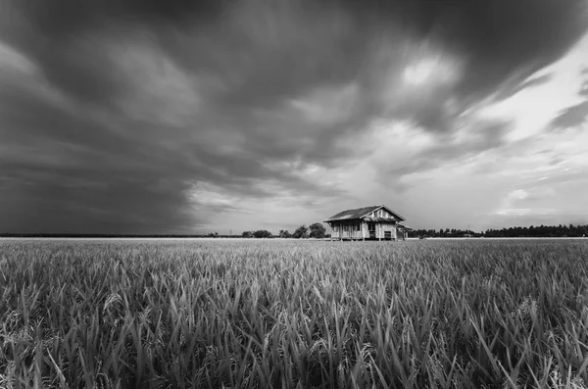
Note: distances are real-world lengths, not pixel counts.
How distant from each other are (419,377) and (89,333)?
5.74 feet

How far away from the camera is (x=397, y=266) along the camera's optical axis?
17.7ft

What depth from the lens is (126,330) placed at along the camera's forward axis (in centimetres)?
159

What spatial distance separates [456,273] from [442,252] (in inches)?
205

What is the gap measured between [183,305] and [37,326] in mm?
891

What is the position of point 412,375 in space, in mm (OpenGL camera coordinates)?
(444, -682, -1062)

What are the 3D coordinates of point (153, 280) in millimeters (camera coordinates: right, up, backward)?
(-1792, -1099, -3600)

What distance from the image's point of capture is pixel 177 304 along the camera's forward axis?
7.76ft

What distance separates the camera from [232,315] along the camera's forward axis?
2.05 m

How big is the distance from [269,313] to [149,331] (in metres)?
0.75

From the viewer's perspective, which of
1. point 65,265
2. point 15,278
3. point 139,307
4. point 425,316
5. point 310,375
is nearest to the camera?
point 310,375

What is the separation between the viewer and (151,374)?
1225 mm

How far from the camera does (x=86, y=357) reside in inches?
53.3

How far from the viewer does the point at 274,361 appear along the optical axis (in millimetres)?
1320

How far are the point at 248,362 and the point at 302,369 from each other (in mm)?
329

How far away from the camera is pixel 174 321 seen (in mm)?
1823

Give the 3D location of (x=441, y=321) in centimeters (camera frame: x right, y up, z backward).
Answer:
(97, -84, -187)

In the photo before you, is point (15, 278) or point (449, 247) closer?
point (15, 278)

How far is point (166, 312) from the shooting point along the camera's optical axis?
2.32 meters

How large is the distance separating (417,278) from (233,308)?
2482 mm

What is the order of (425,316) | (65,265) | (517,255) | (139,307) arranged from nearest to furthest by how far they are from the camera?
(425,316) < (139,307) < (65,265) < (517,255)

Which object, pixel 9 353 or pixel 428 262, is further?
pixel 428 262
